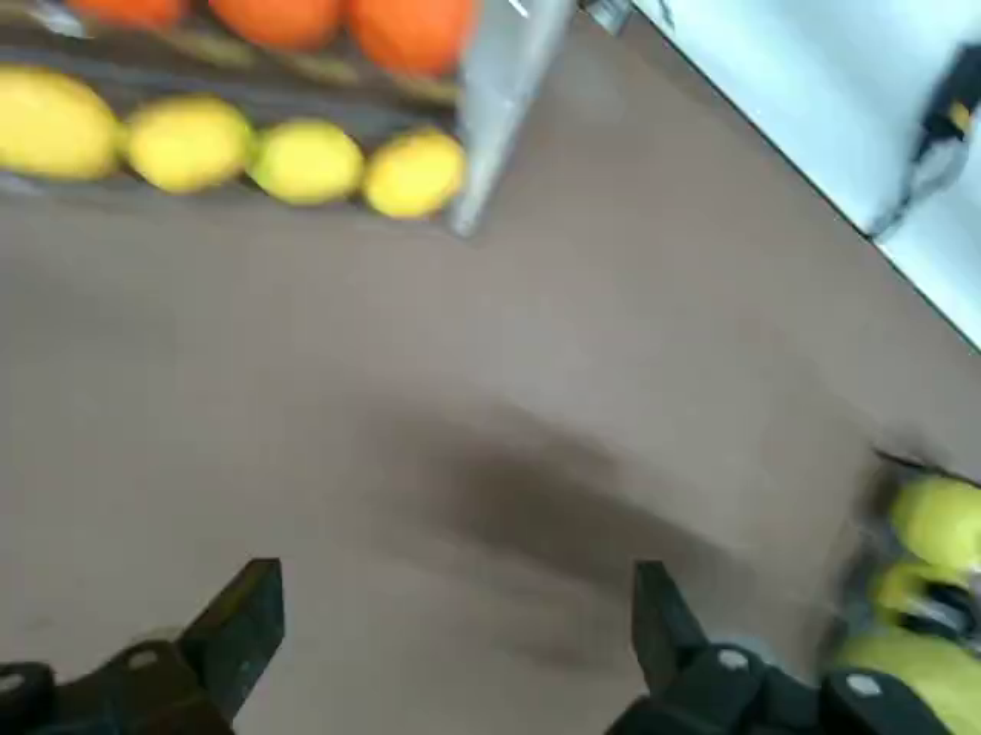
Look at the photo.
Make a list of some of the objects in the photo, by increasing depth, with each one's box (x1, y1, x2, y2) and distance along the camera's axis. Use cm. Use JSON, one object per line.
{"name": "orange fruit", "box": [348, 0, 478, 75], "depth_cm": 31.7}
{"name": "yellow-green object", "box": [0, 66, 118, 181], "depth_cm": 33.9}
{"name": "yellow-green object", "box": [124, 95, 254, 194], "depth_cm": 37.4}
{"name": "yellow-green object", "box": [250, 119, 365, 205], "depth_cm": 40.4}
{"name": "yellow-green object", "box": [363, 129, 466, 219], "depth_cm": 43.3}
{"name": "white panel", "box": [636, 0, 981, 343], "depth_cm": 63.0}
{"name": "yellow-green object", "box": [891, 476, 981, 571], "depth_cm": 71.1}

